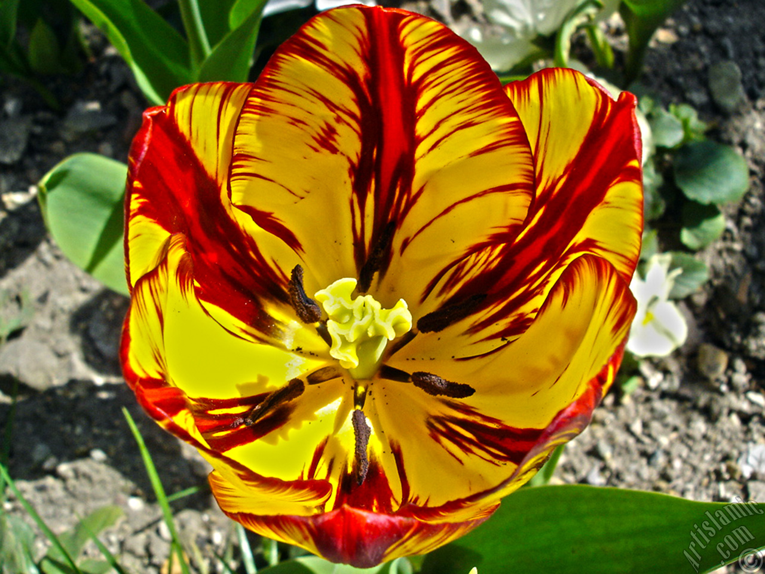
- The red and yellow striped petal near <379, 152> width (inches)?
- Roughly 2.0in.
- The yellow stigma near <360, 327> width (inches)?
- Roughly 0.6in.
- Nearer to camera: the small stone near <727, 86>, or the red and yellow striped petal near <379, 152>?
- The red and yellow striped petal.
- Identify whichever of the green leaf near <88, 214> and the yellow stigma near <360, 327> lies farther from the camera.
- The green leaf.
